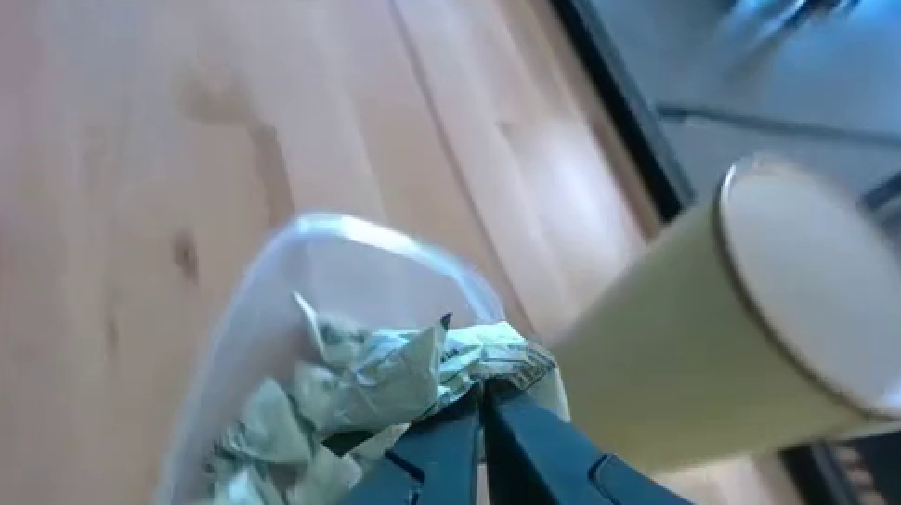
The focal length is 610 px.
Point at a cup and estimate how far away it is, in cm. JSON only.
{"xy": [758, 346], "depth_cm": 17.4}
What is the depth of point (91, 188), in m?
0.23
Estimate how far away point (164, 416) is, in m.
0.20
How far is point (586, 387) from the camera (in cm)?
24.7
